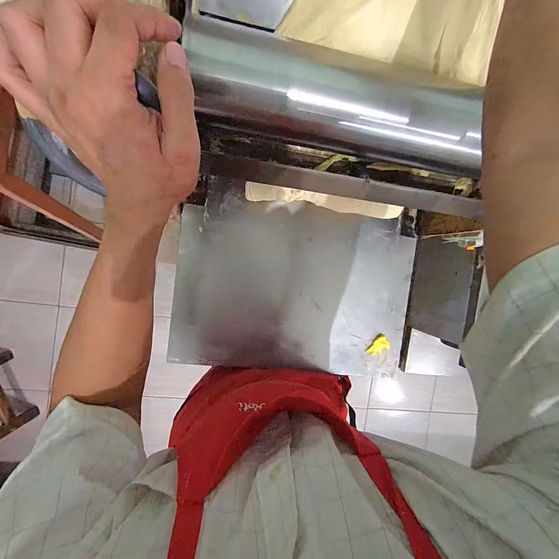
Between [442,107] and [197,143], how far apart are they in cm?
34.7

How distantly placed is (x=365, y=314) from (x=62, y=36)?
2.228 ft

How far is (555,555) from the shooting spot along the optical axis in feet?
0.447

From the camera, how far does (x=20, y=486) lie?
23.1 cm

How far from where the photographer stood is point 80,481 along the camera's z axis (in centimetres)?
22.2

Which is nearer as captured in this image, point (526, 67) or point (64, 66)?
point (64, 66)

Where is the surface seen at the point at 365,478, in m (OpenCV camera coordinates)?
(0.072, 0.165, 0.231)

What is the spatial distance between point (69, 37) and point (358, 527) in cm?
35.6

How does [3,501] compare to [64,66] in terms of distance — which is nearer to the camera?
[64,66]

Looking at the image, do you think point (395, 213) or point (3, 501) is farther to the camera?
point (395, 213)

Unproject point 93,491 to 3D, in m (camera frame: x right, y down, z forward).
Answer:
(-0.151, 0.172, 0.226)

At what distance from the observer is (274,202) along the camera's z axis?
2.083 feet

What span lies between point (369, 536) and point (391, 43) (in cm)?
50.8

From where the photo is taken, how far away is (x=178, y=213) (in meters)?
0.624

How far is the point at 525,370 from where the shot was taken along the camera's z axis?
0.595 feet

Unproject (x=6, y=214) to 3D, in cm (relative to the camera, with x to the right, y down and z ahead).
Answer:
(-107.7, -25.6, 109.9)

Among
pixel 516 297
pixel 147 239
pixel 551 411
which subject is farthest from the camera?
pixel 147 239

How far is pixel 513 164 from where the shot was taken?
21.0 centimetres

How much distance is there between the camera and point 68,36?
16.7 centimetres

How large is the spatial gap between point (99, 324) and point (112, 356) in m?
0.043

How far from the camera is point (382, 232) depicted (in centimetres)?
68.7

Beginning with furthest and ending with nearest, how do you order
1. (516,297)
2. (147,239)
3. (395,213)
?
(395,213) > (147,239) > (516,297)

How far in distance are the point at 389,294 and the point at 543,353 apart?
1.788 feet
